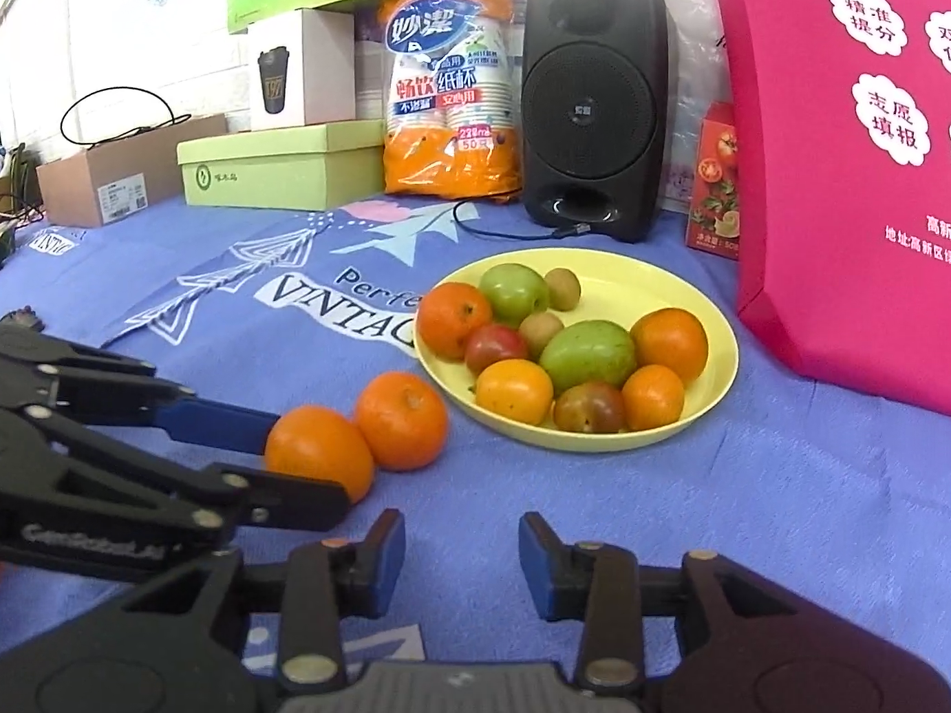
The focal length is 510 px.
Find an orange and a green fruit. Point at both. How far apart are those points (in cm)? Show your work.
Orange: at (402, 417), depth ≈ 20.2 cm
Green fruit: at (592, 349), depth ≈ 23.5 cm
Difference across the image ≈ 9.1 cm
Depth difference = 23.5 - 20.2 = 3.3 cm
Total distance = √(difference across the image² + depth difference²) = √(9.1² + 3.3²) = 9.7 cm
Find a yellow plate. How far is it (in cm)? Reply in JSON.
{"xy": [623, 290], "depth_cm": 33.5}
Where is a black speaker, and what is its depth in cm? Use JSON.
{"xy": [596, 50], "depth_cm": 33.1}
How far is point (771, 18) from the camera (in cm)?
23.0
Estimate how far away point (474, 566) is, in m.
0.178
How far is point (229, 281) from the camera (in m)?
0.377
